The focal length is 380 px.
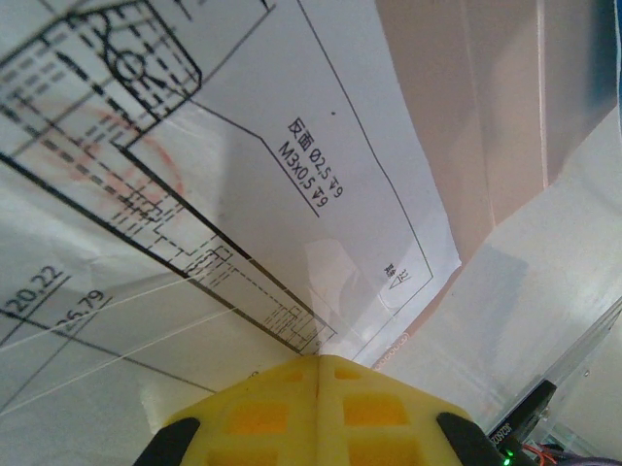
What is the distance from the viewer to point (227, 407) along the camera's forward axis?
0.223 ft

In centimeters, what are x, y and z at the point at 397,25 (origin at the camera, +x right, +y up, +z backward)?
(1.4, 3.4, -6.3)

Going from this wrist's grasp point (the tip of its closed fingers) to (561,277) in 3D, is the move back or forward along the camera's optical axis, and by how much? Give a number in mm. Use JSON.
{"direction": "forward", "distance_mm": 113}

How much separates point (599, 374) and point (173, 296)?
2.176 ft

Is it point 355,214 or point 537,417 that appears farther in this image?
point 537,417

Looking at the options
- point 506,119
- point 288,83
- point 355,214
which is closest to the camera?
point 288,83

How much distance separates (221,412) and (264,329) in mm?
18

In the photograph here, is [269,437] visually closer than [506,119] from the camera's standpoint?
Yes

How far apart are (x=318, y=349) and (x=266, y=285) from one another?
2.9cm

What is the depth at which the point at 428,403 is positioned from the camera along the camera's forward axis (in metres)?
0.07

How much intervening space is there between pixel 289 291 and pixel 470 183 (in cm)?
5.6

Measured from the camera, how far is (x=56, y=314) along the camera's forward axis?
0.06 meters

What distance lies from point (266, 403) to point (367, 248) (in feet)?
0.12

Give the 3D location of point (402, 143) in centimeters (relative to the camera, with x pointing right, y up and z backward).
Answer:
(1.8, 1.8, -7.5)

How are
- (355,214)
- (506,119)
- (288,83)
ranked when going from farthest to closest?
1. (506,119)
2. (355,214)
3. (288,83)

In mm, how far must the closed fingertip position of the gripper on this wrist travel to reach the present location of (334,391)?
22

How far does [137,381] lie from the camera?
0.07 meters

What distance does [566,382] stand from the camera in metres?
0.45

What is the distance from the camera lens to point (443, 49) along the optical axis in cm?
7.2

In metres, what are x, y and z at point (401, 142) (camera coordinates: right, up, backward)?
(0.018, 0.018, -0.075)

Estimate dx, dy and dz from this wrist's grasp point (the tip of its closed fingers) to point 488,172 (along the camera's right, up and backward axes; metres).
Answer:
(0.046, 0.051, -0.009)

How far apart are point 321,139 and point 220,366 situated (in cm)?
4.9

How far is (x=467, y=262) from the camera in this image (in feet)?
0.39

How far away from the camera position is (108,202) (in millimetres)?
51

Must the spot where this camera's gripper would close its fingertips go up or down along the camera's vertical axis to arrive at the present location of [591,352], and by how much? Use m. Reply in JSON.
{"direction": "down", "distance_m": 0.117}

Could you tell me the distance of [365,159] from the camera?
7.1 cm

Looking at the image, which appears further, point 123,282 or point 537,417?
point 537,417
